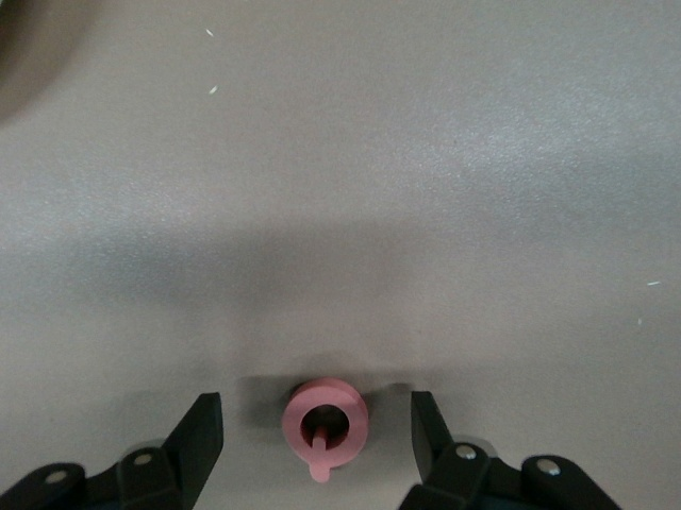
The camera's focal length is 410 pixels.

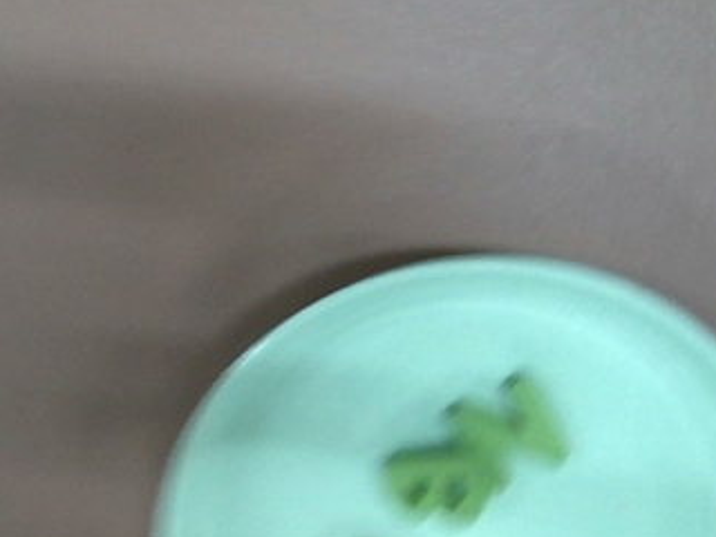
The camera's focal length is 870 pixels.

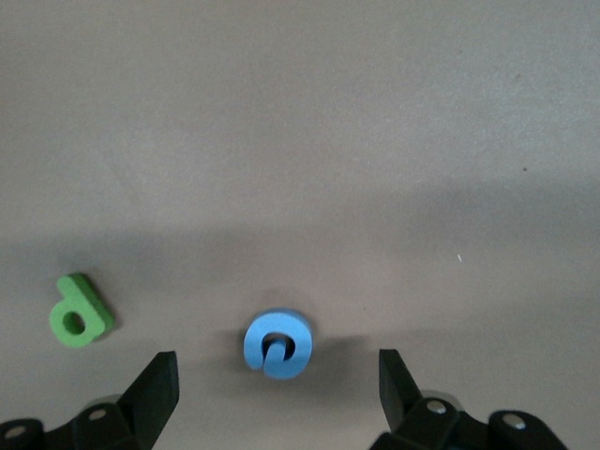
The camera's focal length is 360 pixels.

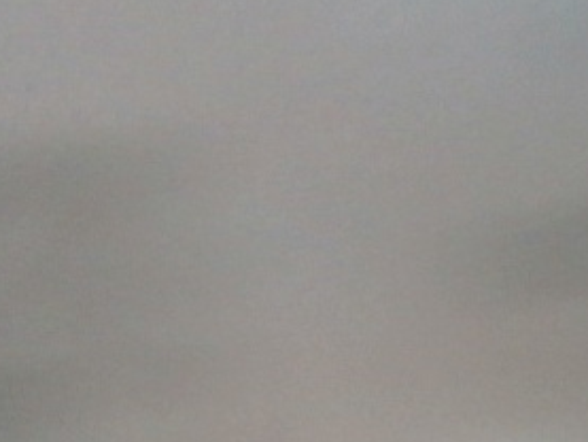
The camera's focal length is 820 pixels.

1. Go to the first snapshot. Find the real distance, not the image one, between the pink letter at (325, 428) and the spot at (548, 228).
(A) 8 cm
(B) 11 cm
(B)
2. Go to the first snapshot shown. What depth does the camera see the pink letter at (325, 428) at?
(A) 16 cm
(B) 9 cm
(A)
